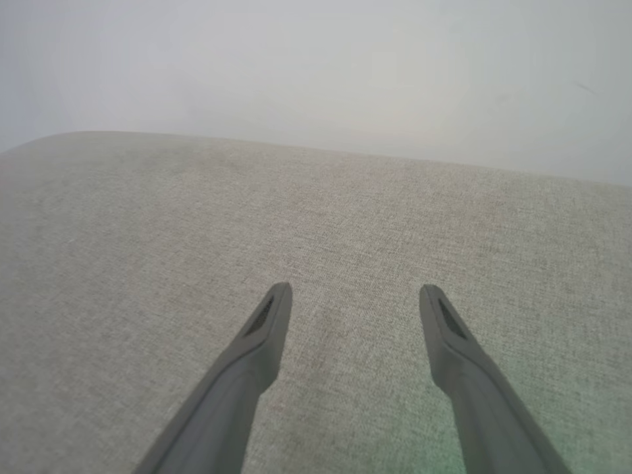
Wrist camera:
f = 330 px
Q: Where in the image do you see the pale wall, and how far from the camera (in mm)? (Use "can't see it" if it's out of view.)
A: [351, 66], 377 mm
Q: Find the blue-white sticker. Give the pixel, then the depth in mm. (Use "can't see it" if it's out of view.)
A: can't see it
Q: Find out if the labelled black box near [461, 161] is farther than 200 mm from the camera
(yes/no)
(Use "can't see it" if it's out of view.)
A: can't see it
